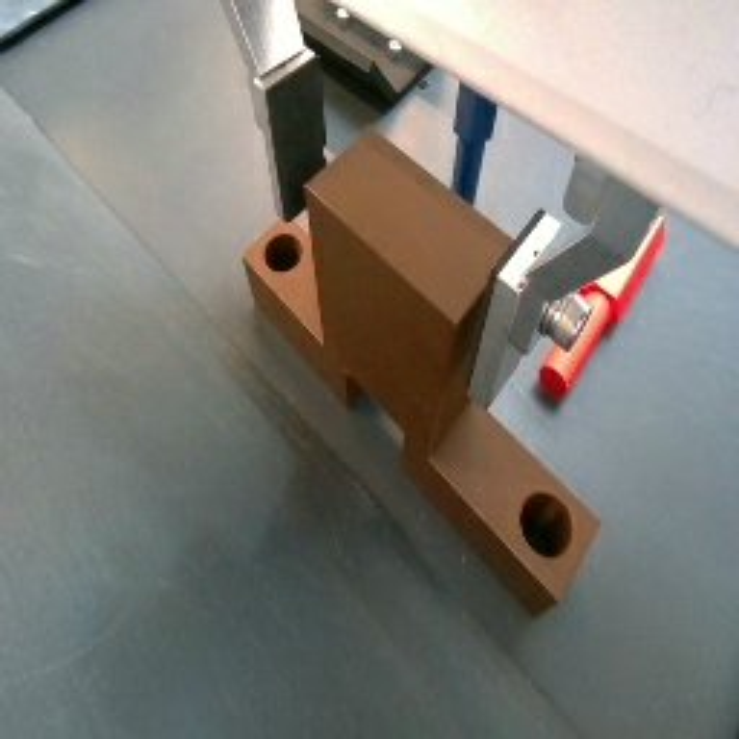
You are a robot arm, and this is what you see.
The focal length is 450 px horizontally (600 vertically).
**Question:** How distant is pixel (480, 700) from pixel (356, 298) in mm? Return JSON.
**Answer:** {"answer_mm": 116}

**Question:** depth check: pixel (30, 388) beyond pixel (705, 102)? Return JSON.
**Answer:** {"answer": true}

**Question:** What is the direct line distance between pixel (437, 405) and pixel (573, 489) in mm? Return JSON.
**Answer:** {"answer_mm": 94}

